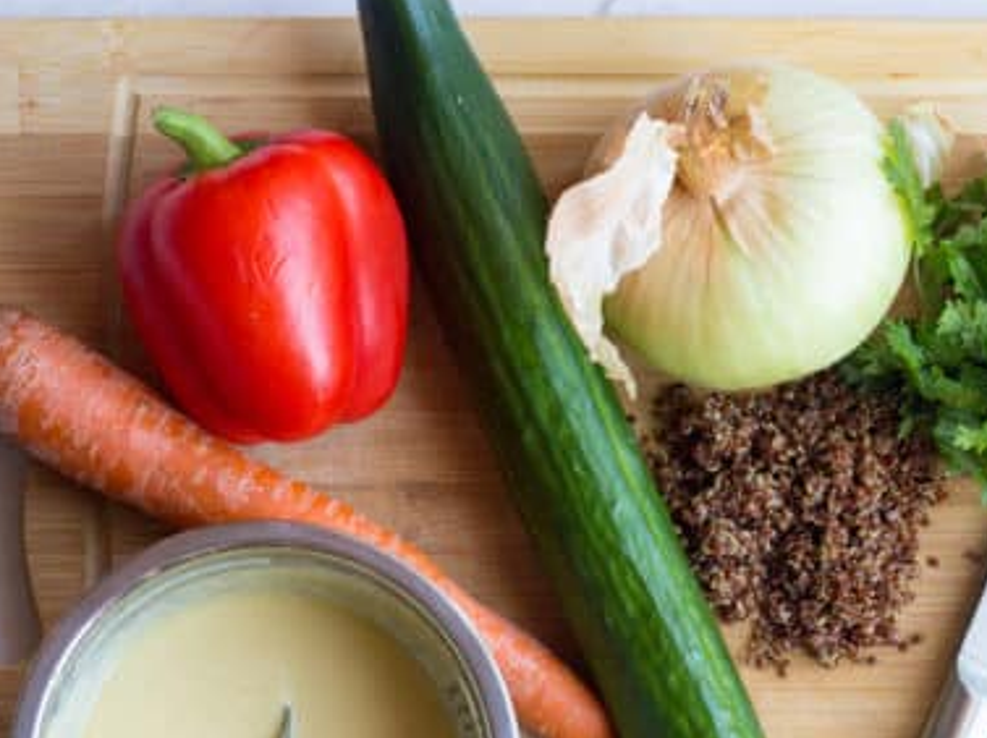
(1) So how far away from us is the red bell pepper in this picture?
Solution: 64.7cm
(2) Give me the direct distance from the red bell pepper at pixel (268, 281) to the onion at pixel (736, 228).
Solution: 12.7cm
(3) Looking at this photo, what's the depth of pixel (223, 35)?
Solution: 70.9cm
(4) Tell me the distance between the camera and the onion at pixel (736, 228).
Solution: 65.2cm
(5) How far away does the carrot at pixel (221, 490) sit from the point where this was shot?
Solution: 68.1cm
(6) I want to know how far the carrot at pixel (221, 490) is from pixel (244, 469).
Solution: 0.9cm
